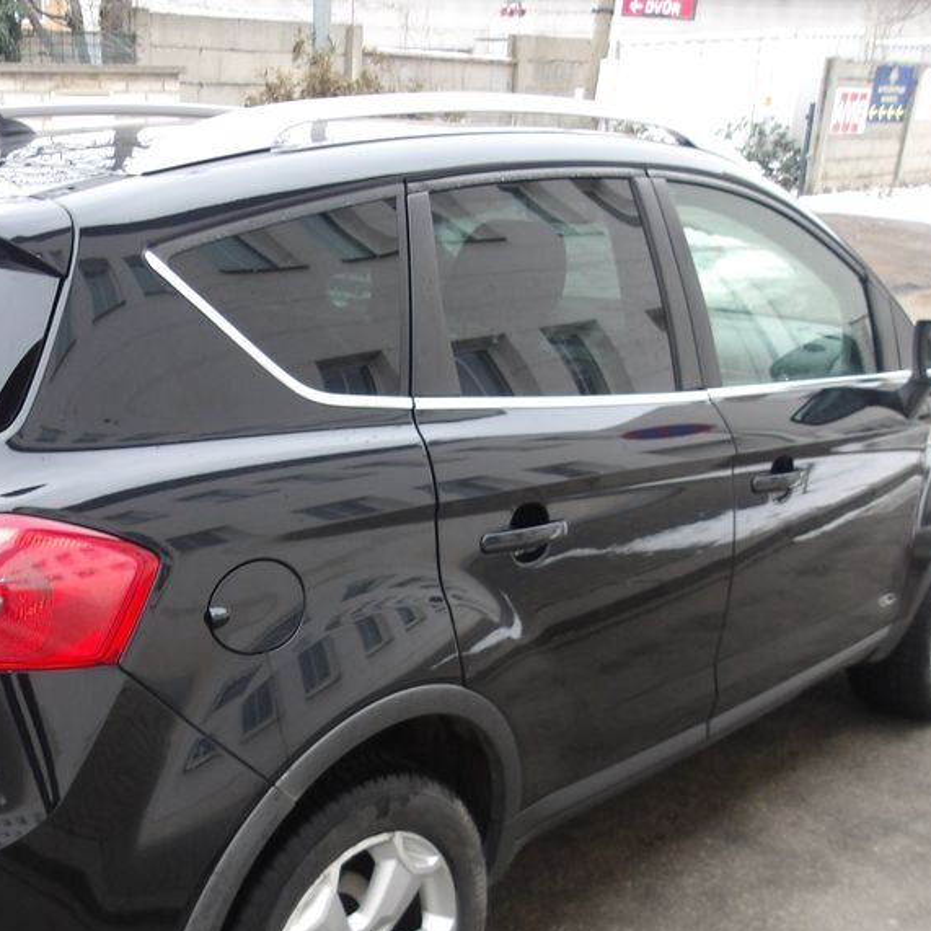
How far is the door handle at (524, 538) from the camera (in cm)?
209.8
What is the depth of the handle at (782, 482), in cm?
273.0
